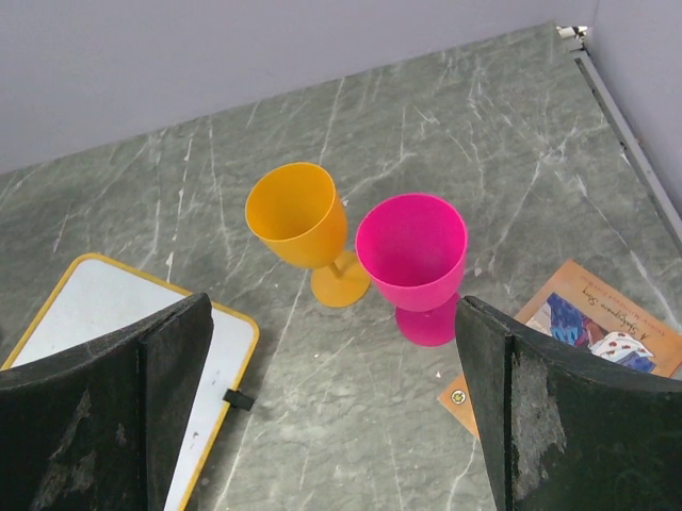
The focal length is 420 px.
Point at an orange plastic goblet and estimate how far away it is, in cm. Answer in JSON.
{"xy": [294, 208], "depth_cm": 41.7}
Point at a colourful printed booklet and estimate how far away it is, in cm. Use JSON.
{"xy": [577, 309], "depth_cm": 40.9}
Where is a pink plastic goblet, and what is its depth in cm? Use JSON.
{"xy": [410, 242], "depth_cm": 37.1}
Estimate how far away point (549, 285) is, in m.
0.427
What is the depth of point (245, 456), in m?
0.434
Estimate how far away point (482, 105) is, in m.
0.578
